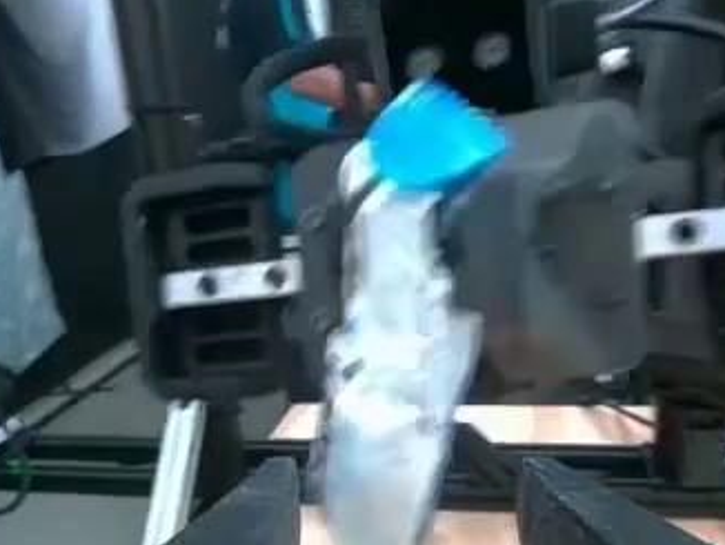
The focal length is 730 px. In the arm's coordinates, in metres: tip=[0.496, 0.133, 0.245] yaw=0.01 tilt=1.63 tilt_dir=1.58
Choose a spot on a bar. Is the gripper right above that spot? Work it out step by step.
Bar: at (385, 359)
Where the gripper would land: (426, 496)
Gap right in the image ≈ -0.005 m
Gap up in the image ≈ 0.005 m
Image right, in the arm's axes = (cos(yaw), sin(yaw)) = (cos(0.01), sin(0.01)) = (1.000, 0.010)
Image up, in the arm's axes = (-sin(yaw), cos(yaw)) = (-0.010, 1.000)
Move = gap right · image right + gap up · image up = -0.005 · (1.000, 0.010) + 0.005 · (-0.010, 1.000) = (-0.005, 0.005) m
New position = tip + move = (0.496, 0.133) + (-0.005, 0.005) = (0.491, 0.138) m
Distance to move = √((-0.005)² + 0.005²) = 0.007 m
Lined up (within 0.02 m)? 0.007 < 0.02, so yes
